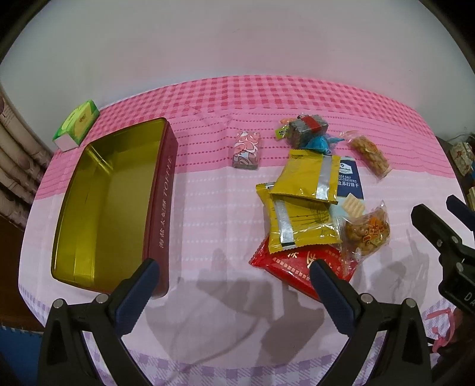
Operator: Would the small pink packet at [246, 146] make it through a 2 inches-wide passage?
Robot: yes
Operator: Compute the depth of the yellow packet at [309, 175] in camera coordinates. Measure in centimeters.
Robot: 18.3 centimeters
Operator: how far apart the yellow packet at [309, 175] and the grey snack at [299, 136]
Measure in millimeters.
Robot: 69 millimeters
